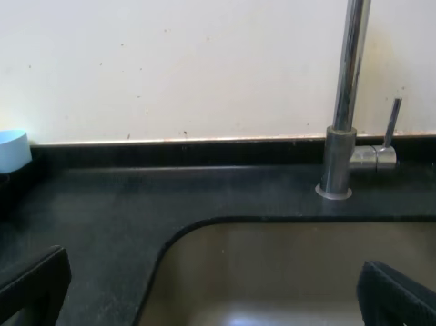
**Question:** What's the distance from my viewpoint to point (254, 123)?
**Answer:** ~50.2 cm.

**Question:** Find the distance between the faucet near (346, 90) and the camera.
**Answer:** ~36.3 cm.

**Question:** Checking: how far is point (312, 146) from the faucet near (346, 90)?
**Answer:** ~14.4 cm.

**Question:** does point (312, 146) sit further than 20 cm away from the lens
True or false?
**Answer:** True.

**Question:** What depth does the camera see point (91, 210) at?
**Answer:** ~43.8 cm.

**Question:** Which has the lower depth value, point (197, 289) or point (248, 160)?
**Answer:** Point (197, 289).

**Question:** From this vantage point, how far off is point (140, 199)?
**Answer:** ~45.4 cm.

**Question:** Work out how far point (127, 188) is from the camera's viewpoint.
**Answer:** ~48.7 cm.

